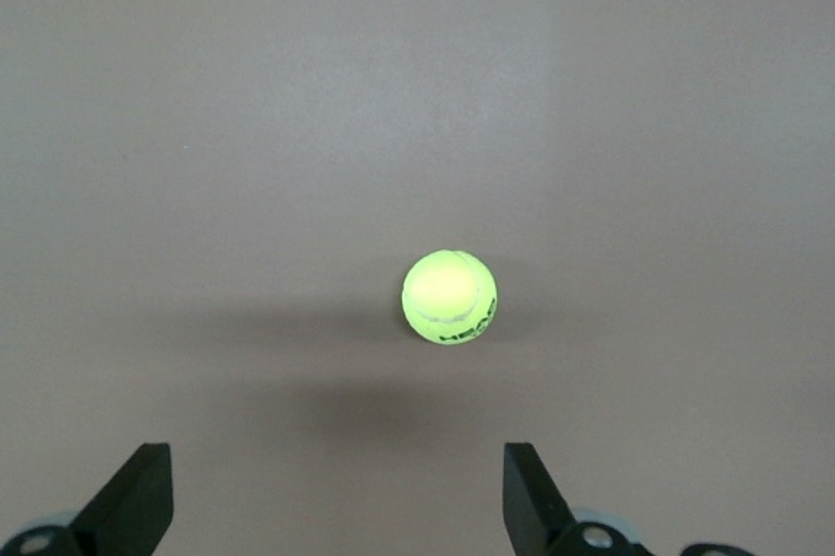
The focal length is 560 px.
**Question:** The gripper must shift which way to line up with the tennis ball, left or right?
**Answer:** Right, I think.

**Question:** Give the along-axis distance from the fingertip plane to the tennis ball.
**Answer:** 22.0 centimetres in the pointing direction.

**Question:** What is the vertical displacement of the tennis ball from the gripper axis in the gripper's own frame?
**Answer:** 1.0 centimetres up in the tool frame.

